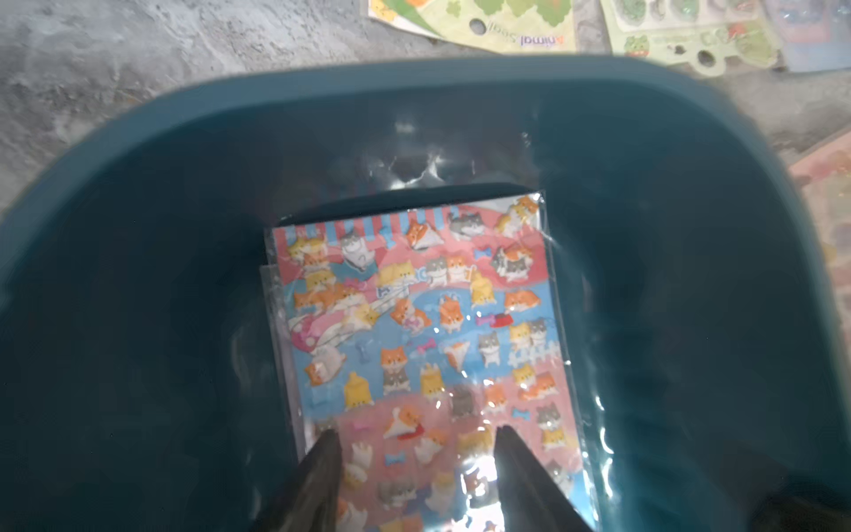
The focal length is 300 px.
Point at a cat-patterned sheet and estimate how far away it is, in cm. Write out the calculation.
Position in the image: (423, 327)
Endpoints: (290, 395), (562, 359)
Apparent size = sqrt((562 - 290)^2 + (395 - 359)^2) = 274 px
Physical size ≈ 10.2 cm
Distance = focal length * physical size / apparent size = 300 * 10.2 / 274 = 11.2 cm
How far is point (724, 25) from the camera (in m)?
0.150
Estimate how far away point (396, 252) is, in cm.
11.0
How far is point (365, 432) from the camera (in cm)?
10.7
